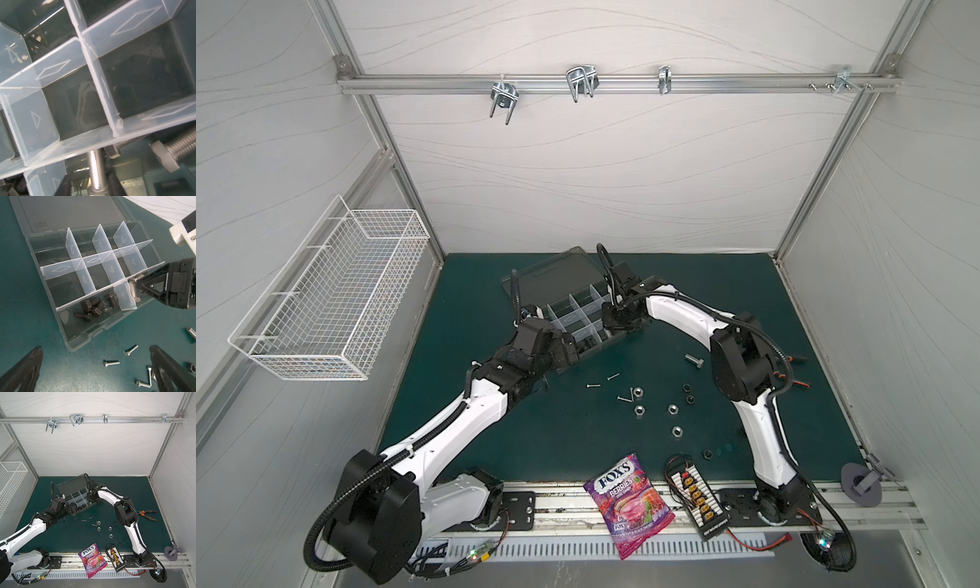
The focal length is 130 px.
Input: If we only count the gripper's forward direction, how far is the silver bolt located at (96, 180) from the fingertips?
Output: 1.7cm
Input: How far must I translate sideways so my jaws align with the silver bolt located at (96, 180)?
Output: right: 0.8cm
